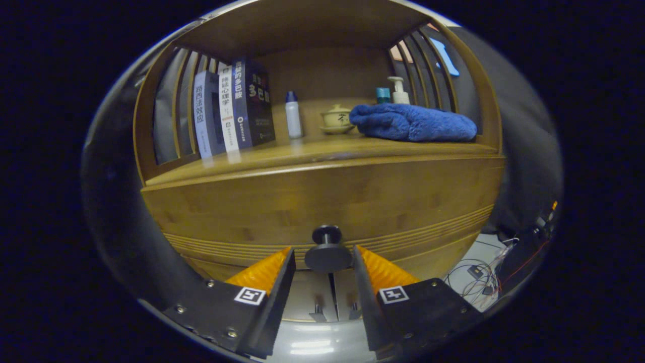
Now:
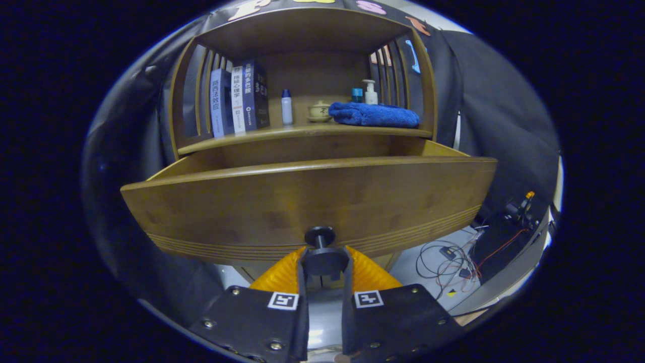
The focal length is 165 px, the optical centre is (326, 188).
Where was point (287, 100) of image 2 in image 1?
[293, 105]
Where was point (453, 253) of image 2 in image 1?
[481, 271]
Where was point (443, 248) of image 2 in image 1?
[471, 267]
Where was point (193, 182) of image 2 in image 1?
moved
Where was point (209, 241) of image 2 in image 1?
moved
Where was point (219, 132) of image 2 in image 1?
[207, 152]
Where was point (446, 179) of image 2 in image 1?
moved
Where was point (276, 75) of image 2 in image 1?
[280, 76]
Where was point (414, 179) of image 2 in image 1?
moved
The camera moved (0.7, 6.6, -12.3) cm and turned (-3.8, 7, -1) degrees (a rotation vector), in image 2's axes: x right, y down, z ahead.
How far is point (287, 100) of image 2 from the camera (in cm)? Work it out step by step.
Match in image 1: (293, 105)
Lens distortion: too large to triangulate
Depth ≈ 42.6 cm
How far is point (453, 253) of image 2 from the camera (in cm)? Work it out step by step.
Match in image 1: (481, 271)
Lens distortion: too large to triangulate
Depth ≈ 83.8 cm
